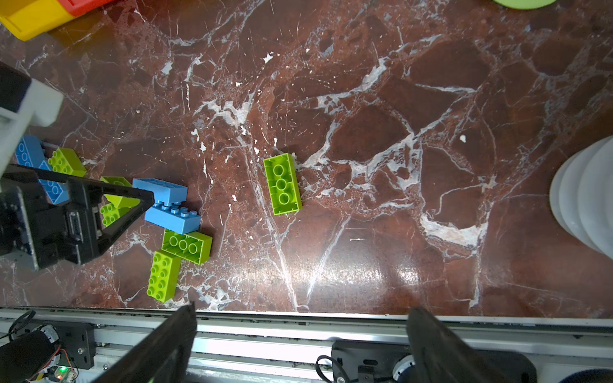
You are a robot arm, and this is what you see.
The camera sees the spot at pixel x=473, y=133 at a depth of 22 cm.
The camera sees the spot at pixel x=371, y=272 at a depth of 25 cm.
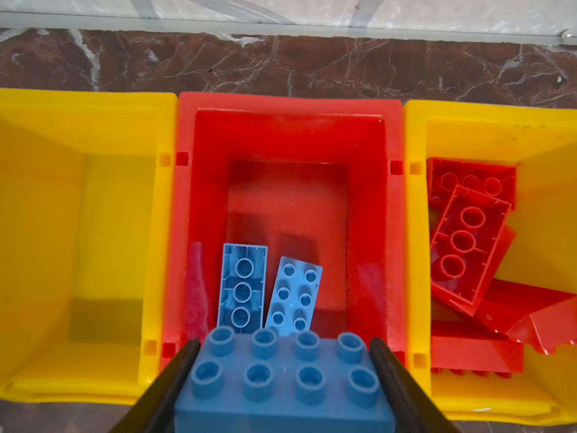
The camera sees the spot at pixel x=135, y=43 at a depth of 21 cm.
The camera sees the spot at pixel x=264, y=383 at a depth of 6 cm.
